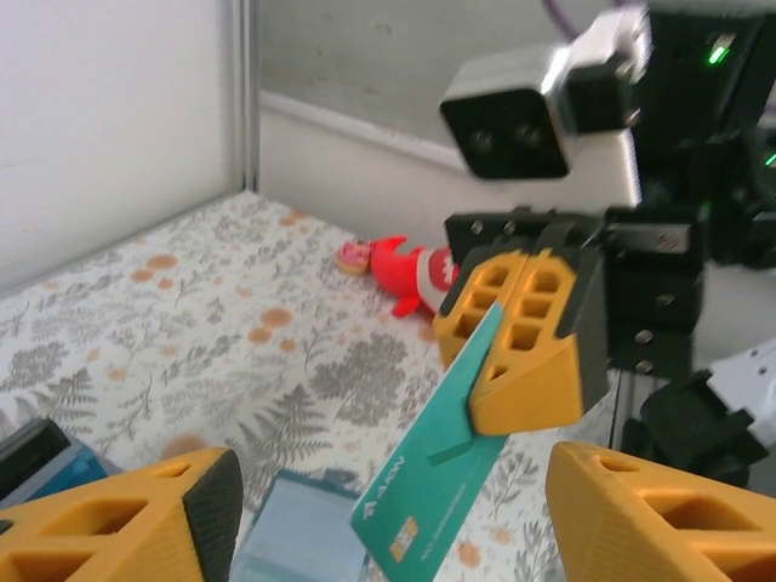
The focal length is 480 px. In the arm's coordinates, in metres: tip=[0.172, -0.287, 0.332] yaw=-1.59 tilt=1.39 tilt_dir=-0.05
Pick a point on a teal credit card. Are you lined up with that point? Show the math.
Teal credit card: at (439, 483)
Going straight down, the gripper lands: below the image
Offset right in the image ≈ 0.020 m
Offset up in the image ≈ 0.027 m
Image right, in the arm's axes = (cos(yaw), sin(yaw)) = (cos(-1.59), sin(-1.59)) = (-0.019, -1.000)
Image up, in the arm's axes = (-sin(yaw), cos(yaw)) = (1.000, -0.019)
Move = offset right · image right + offset up · image up = 0.020 · (-0.019, -1.000) + 0.027 · (1.000, -0.019) = (0.027, -0.021) m
Target = tip + move = (0.172, -0.287) + (0.027, -0.021) = (0.199, -0.308) m
Distance to move = √(0.027² + (-0.021)²) = 0.034 m
Lined up (within 0.02 m)? 0.034 ≥ 0.02, so no
